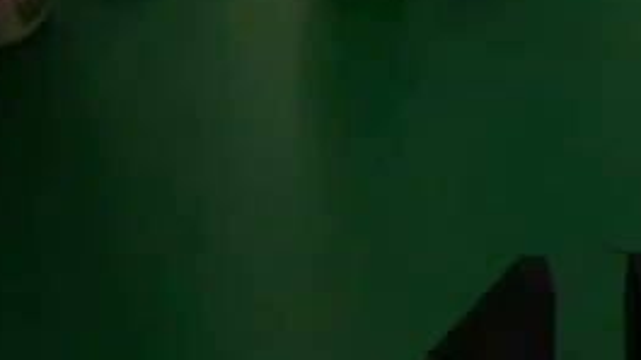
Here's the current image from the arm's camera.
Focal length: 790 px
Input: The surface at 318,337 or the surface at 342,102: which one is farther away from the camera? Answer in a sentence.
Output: The surface at 342,102 is deeper.
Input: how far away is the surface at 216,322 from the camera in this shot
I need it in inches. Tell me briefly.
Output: About 12.7in.
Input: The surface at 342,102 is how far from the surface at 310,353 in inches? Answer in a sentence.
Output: They're about 5.8in apart.
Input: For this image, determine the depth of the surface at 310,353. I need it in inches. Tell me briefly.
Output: 12.1in, roughly.
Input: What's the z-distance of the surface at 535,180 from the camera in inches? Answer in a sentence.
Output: I'd say 14.2in.
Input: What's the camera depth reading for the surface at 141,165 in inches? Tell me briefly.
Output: Somewhere near 15.2in.
